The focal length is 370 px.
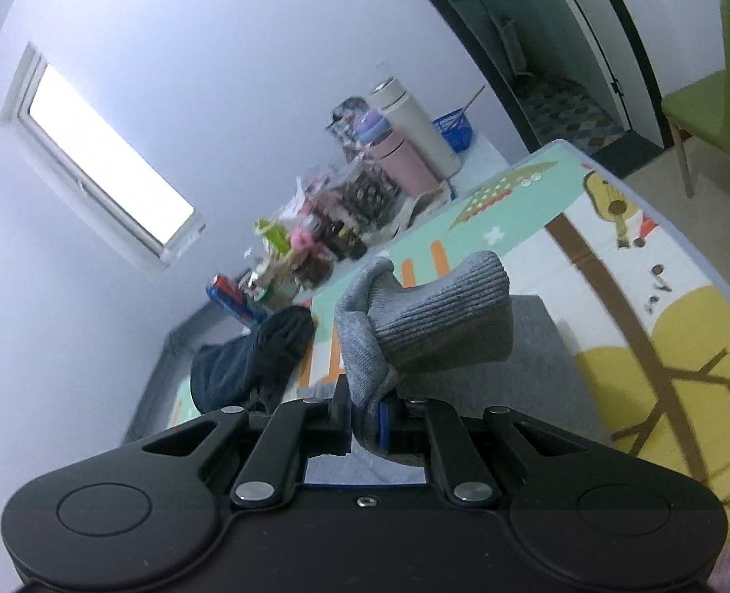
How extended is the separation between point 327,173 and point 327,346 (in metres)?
0.43

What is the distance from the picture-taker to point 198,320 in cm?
203.7

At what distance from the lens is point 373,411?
0.10 metres

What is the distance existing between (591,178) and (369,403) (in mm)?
538

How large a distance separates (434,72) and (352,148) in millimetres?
716

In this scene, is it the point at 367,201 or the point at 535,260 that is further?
the point at 367,201

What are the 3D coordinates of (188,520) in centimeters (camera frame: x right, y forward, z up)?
(-2.7, 4.6, -3.4)

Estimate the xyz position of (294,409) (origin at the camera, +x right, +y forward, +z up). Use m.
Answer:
(-0.017, 0.090, -0.028)

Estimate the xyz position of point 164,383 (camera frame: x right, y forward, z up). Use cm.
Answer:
(-116.2, 193.2, -50.8)

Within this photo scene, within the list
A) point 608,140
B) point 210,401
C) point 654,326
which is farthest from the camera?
point 608,140

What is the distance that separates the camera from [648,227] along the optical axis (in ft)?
1.14

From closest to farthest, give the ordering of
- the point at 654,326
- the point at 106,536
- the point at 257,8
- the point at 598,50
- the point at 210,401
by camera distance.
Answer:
the point at 106,536
the point at 654,326
the point at 210,401
the point at 257,8
the point at 598,50

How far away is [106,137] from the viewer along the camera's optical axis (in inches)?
61.21

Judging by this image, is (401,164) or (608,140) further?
(608,140)

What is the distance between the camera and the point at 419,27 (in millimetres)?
1108

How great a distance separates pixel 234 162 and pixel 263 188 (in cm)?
17.7

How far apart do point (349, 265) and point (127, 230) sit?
1.78 meters

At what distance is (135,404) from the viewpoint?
5.680 feet

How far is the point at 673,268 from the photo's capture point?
0.29m

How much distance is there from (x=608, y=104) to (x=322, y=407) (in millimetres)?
2510

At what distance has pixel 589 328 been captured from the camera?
1.085ft

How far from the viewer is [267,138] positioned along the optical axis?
140.3 cm

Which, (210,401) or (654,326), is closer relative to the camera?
(654,326)
